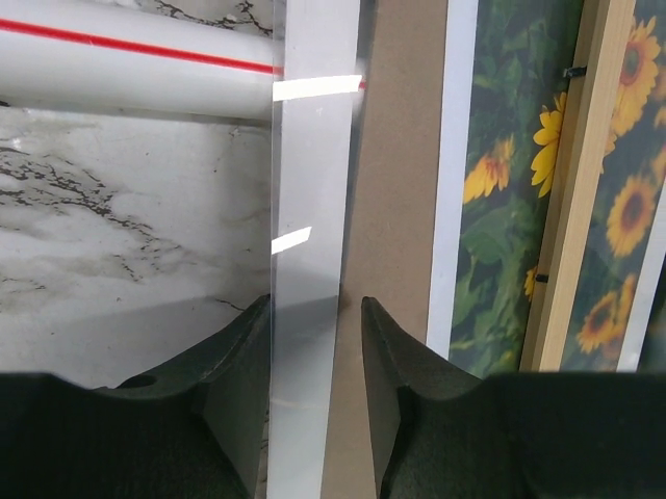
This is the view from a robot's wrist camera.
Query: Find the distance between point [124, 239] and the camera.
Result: 13 cm
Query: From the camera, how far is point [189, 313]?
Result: 15 cm
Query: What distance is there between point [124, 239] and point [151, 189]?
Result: 2 cm
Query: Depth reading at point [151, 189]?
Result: 13 cm
